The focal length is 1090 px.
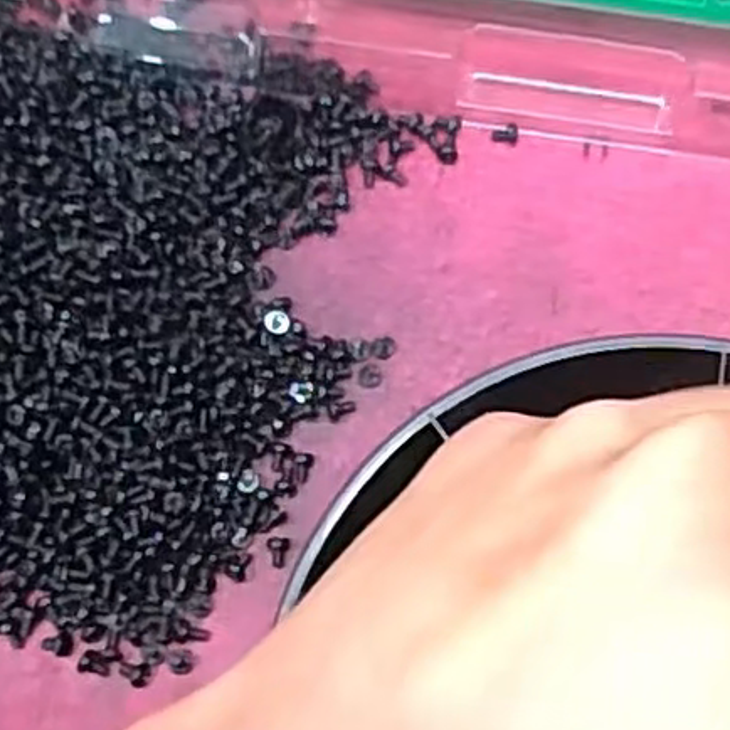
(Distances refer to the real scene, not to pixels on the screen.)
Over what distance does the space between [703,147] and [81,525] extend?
167mm

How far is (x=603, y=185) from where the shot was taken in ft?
0.84

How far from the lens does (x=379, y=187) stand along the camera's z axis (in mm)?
259

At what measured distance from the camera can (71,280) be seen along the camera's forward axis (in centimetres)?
23.9

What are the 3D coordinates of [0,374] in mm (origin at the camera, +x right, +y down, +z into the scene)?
(-76, 2, 232)

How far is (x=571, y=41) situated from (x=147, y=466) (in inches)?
5.55

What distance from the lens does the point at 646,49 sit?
0.26 metres

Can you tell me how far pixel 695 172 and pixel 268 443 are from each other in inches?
4.67

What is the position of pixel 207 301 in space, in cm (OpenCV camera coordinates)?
(-3.5, -1.4, 24.6)

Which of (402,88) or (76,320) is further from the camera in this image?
(402,88)

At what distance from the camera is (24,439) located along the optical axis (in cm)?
23.1

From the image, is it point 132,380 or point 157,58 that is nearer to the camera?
point 132,380

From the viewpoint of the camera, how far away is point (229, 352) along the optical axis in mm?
241

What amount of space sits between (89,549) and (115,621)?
0.02m

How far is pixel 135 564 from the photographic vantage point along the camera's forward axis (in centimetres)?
22.9

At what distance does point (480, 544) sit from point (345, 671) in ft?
0.08

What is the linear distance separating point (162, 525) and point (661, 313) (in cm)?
12.0

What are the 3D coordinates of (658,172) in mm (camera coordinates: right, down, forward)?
(70, -45, 256)

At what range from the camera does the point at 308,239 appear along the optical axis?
0.839ft

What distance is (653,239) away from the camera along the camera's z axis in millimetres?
251

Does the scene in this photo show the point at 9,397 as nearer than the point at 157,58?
Yes
